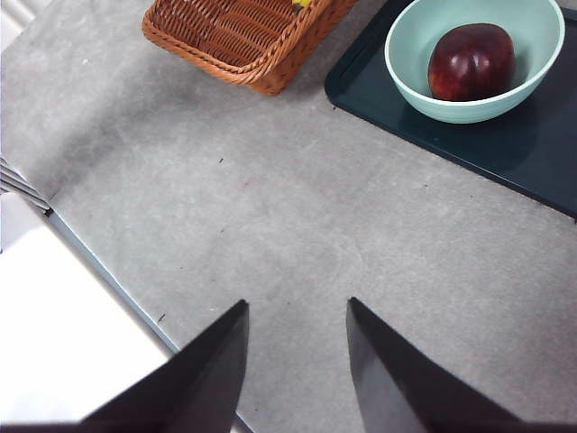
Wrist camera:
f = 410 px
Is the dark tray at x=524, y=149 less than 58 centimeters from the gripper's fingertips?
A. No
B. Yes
B. Yes
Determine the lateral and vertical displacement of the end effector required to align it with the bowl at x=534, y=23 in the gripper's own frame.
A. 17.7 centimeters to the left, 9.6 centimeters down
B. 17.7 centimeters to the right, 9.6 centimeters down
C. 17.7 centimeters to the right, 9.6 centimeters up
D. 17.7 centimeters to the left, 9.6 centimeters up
C. 17.7 centimeters to the right, 9.6 centimeters up
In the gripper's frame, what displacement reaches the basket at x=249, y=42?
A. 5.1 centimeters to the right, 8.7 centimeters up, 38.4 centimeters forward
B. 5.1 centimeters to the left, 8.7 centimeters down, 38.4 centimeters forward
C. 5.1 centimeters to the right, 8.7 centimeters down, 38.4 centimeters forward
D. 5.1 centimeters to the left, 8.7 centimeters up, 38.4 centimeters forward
D. 5.1 centimeters to the left, 8.7 centimeters up, 38.4 centimeters forward
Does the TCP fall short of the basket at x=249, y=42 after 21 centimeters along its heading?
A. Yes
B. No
A. Yes
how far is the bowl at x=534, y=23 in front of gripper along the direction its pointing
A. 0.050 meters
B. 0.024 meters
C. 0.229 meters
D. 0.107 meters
C. 0.229 meters
